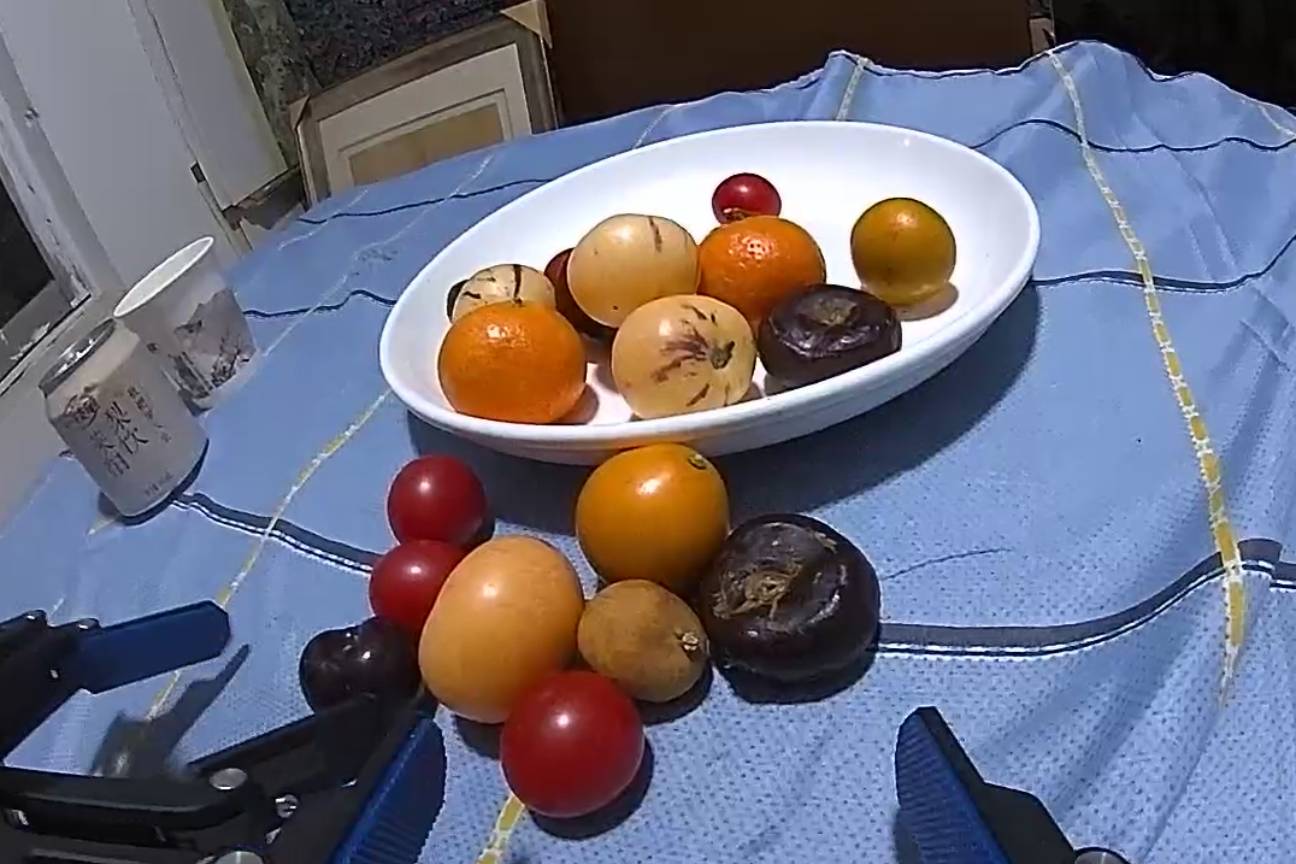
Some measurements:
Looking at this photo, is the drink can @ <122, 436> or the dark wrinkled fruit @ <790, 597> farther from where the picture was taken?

The drink can.

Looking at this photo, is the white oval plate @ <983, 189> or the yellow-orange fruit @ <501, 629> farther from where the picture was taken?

The white oval plate.

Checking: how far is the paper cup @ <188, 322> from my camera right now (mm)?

336 mm.

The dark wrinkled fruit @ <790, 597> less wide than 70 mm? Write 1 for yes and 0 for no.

1

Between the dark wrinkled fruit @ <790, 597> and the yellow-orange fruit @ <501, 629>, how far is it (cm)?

6 cm.

